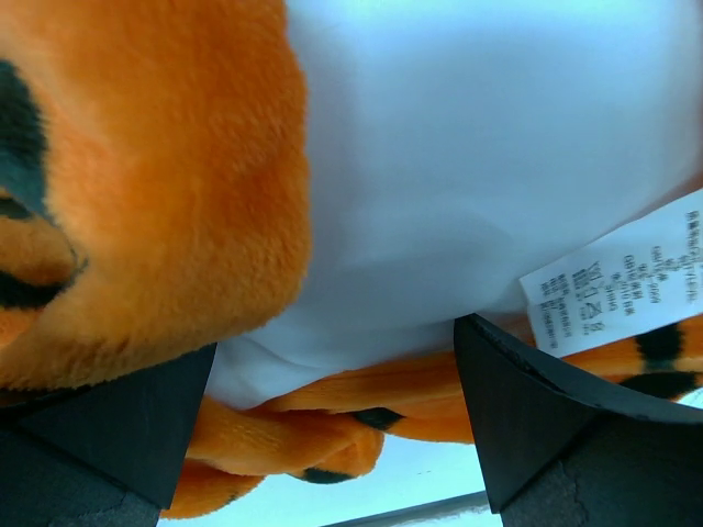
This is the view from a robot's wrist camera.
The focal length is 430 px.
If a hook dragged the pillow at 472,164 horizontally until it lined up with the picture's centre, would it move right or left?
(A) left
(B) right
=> (A) left
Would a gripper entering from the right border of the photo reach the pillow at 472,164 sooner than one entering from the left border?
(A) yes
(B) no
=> (A) yes
